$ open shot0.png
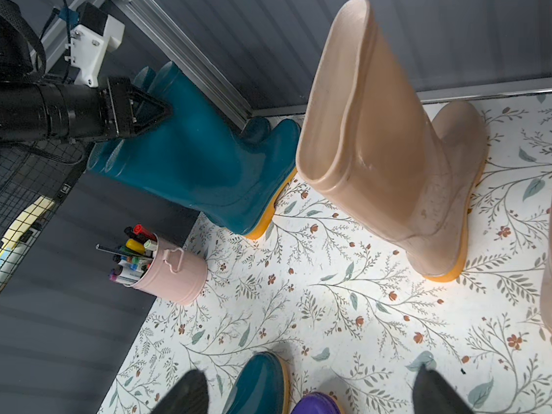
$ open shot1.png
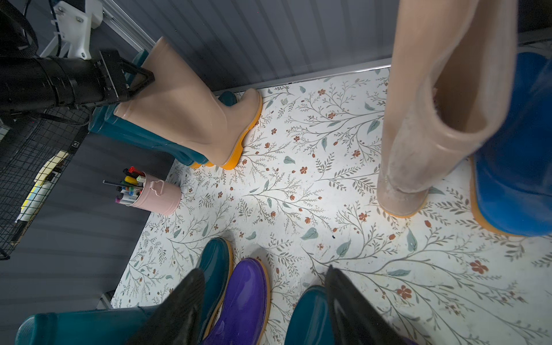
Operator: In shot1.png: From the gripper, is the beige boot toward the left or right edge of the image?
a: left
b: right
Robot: a
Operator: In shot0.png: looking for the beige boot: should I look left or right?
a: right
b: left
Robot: a
